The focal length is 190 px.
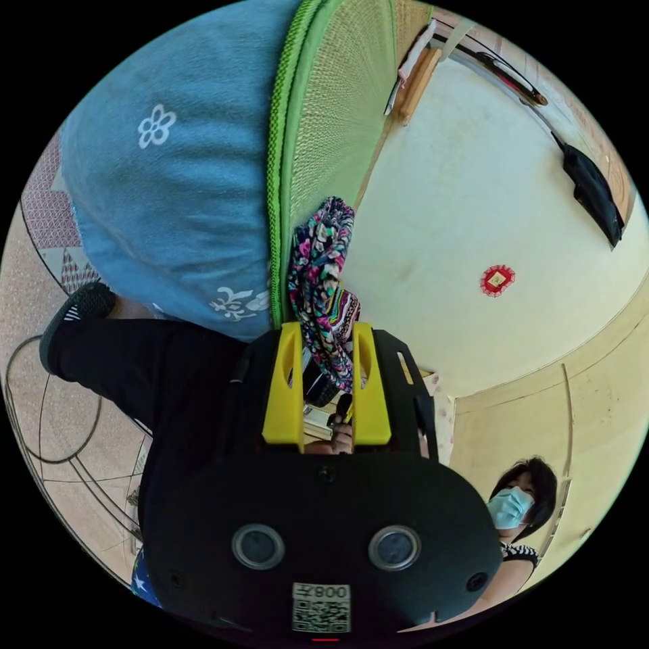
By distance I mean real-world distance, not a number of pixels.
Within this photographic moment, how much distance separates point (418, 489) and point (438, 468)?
10mm

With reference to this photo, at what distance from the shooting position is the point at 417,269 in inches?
39.35

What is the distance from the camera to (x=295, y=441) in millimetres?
61

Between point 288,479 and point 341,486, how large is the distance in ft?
0.050

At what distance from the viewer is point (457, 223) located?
705 millimetres

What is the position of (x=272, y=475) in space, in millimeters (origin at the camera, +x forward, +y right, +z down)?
(46, -17, 43)

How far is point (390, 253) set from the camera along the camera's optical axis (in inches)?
38.26

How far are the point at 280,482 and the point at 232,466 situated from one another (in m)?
0.017

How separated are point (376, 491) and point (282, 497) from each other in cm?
2.6

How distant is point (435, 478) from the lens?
43 mm

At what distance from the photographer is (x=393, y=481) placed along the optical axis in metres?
0.044

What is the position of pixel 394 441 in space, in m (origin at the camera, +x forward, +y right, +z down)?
(0.060, 0.024, 0.040)

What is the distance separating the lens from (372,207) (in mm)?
791

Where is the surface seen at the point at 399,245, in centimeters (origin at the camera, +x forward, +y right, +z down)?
(91.7, 37.4, -45.0)

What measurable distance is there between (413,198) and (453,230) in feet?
0.847

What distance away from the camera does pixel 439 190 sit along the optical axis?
2.020ft

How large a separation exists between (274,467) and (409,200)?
38.97 inches

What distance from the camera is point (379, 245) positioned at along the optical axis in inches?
37.57
